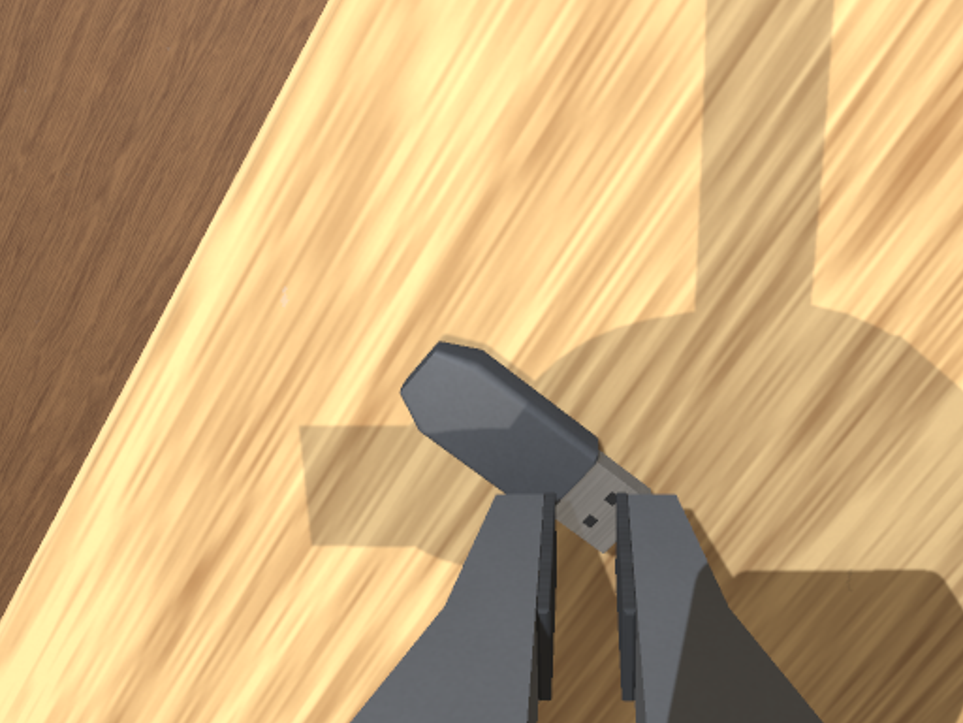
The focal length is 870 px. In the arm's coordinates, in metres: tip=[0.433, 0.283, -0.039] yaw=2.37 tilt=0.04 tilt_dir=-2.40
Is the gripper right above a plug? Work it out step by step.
Plug: pixel (516, 437)
Going straight down, the gripper lands at: (585, 507)
Offset right in the picture ≈ -0.010 m
Offset up in the picture ≈ 0.014 m
Picture right, in the arm's axes = (cos(yaw), sin(yaw)) = (cos(2.37), sin(2.37)) = (-0.717, 0.697)
Picture up, in the arm's axes = (-sin(yaw), cos(yaw)) = (-0.697, -0.717)
Move = offset right · picture right + offset up · picture up = -0.010 · (-0.717, 0.697) + 0.014 · (-0.697, -0.717) = (-0.003, -0.017) m
Target = tip + move = (0.433, 0.283) + (-0.003, -0.017) = (0.430, 0.266) m
Length of the move = √((-0.003)² + (-0.017)²) = 0.017 m
Lined up (within 0.02 m)? 0.017 < 0.02, so yes
